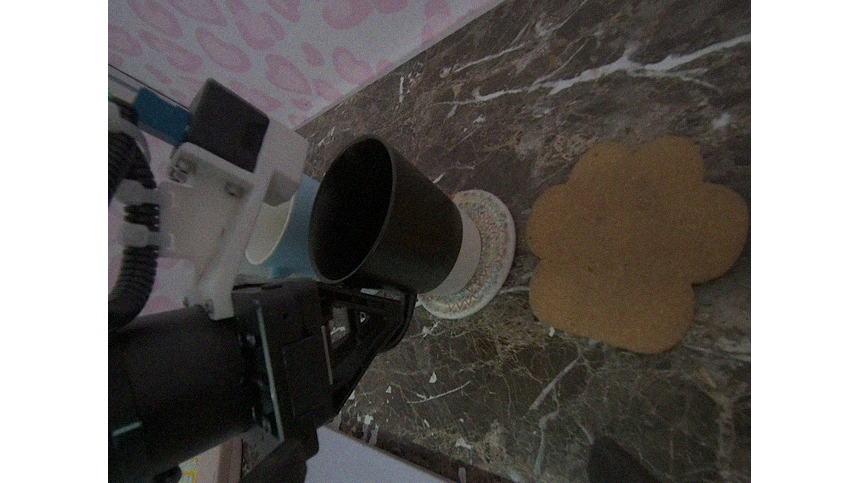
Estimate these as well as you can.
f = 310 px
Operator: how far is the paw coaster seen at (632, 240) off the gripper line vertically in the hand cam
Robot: up by 2.3 cm
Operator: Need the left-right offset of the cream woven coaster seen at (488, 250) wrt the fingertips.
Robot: right by 3.8 cm
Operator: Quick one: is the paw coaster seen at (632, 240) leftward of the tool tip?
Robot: no
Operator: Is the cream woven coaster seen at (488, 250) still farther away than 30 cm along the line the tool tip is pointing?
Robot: no
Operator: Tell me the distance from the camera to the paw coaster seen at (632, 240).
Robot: 18.5 cm
